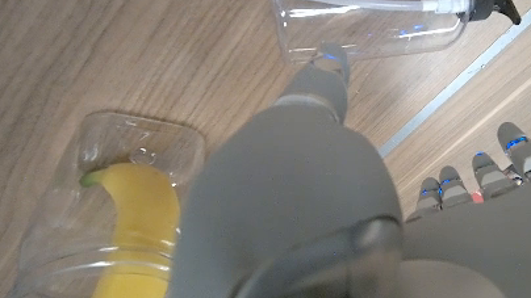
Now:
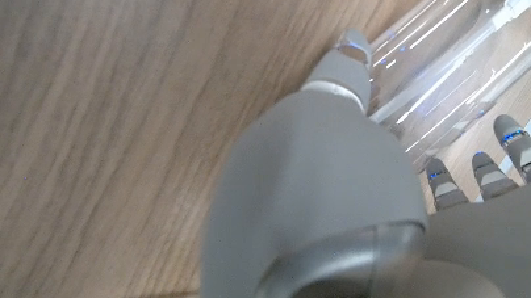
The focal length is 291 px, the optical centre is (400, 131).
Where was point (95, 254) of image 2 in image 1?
[102, 66]
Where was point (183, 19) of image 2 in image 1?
out of view
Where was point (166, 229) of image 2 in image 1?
[158, 64]
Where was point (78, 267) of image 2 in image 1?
[88, 72]
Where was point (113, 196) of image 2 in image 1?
[121, 25]
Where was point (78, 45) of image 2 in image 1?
out of view
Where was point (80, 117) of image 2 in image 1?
out of view
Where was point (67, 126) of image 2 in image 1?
out of view
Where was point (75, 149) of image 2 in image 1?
out of view
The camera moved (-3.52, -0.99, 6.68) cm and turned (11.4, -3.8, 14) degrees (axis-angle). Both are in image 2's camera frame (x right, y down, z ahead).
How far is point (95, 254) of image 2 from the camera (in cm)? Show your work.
Same point in image 1: (102, 66)
Lens distortion: small, but non-square pixels can throw off triangulation
Estimated depth ≈ 16.1 cm
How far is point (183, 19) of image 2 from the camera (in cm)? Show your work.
Same point in image 1: out of view, so can't triangulate
Estimated depth ≈ 13.5 cm
